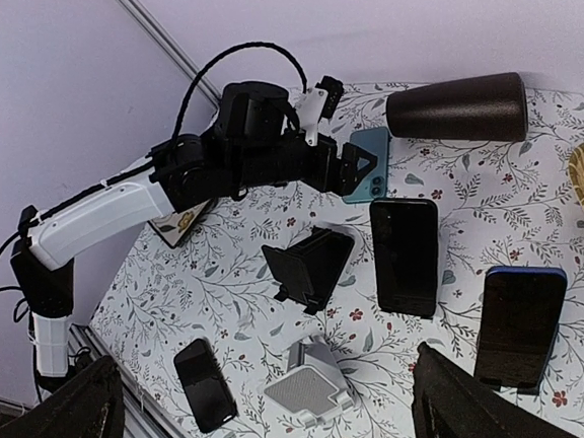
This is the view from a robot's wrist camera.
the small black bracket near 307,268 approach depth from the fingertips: 10.4 inches
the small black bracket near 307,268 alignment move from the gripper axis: 2.1 inches right / 6.1 inches down
